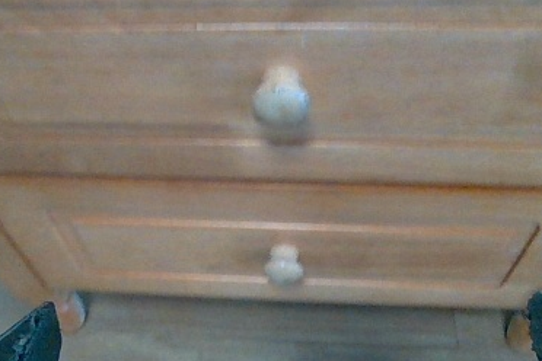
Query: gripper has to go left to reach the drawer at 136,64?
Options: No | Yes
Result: Yes
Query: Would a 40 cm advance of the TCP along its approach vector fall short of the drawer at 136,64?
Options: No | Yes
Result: No
